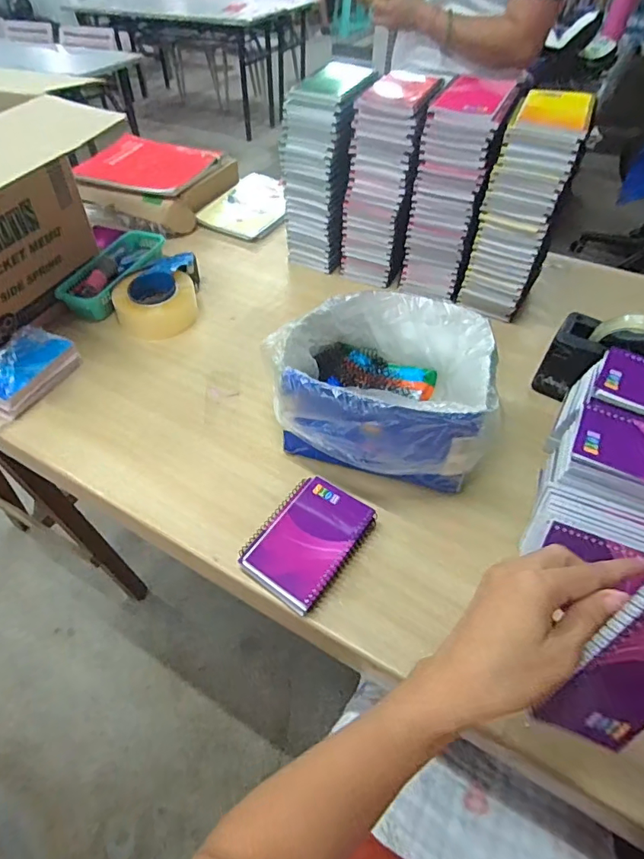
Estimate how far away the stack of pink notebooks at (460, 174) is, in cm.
74.2
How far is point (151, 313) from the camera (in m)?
0.751
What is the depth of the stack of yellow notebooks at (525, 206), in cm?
71.1
